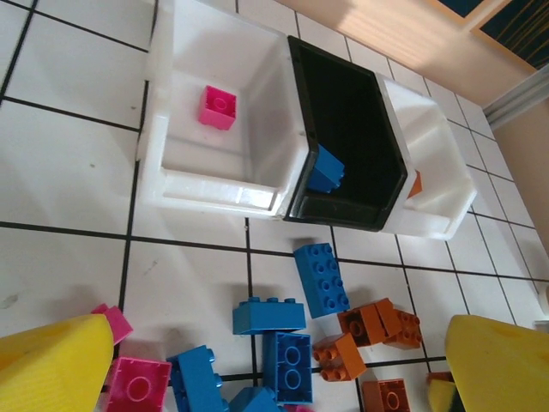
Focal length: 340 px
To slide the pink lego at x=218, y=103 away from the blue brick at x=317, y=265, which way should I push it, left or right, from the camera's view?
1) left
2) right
1
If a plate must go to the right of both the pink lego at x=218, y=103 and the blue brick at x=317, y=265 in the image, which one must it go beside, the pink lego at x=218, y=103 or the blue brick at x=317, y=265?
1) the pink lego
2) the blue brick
2
